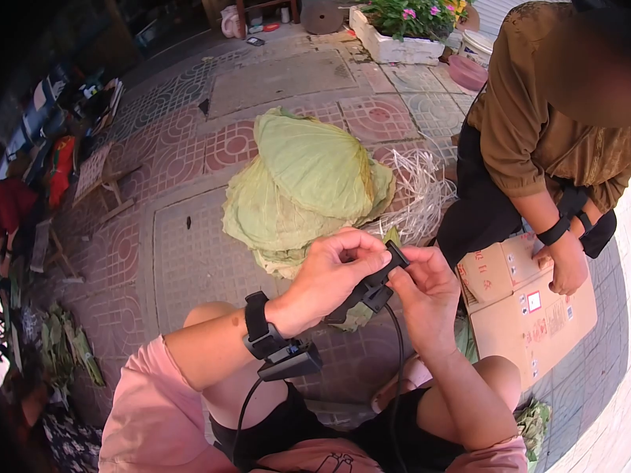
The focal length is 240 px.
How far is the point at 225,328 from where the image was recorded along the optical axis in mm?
213

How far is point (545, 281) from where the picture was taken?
42.7 cm

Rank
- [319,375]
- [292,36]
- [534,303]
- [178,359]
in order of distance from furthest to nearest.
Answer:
[292,36]
[319,375]
[534,303]
[178,359]

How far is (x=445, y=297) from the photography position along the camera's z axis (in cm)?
21.4

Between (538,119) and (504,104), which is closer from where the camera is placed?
(538,119)

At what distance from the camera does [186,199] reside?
0.94 meters

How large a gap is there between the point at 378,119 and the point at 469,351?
975mm

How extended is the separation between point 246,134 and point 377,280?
37.95 inches

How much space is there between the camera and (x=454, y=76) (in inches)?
44.05

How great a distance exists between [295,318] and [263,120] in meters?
0.74

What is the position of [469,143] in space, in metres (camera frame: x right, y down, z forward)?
(0.342, -0.219, 0.440)

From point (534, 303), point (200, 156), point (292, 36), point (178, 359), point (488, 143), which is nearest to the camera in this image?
point (178, 359)

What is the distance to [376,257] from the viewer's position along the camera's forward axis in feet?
0.80

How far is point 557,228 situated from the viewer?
0.804ft

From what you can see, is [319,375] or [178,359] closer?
[178,359]

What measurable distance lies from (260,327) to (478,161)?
0.47 metres

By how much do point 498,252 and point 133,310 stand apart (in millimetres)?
1354

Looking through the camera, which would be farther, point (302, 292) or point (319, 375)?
point (319, 375)

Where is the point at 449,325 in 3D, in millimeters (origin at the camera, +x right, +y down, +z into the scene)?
(137, 92, 211)

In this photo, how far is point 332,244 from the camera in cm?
24.9

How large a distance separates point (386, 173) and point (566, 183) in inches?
23.16

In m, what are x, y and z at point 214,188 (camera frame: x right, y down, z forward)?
(-0.421, -0.199, 0.930)

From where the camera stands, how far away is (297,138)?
72.2cm
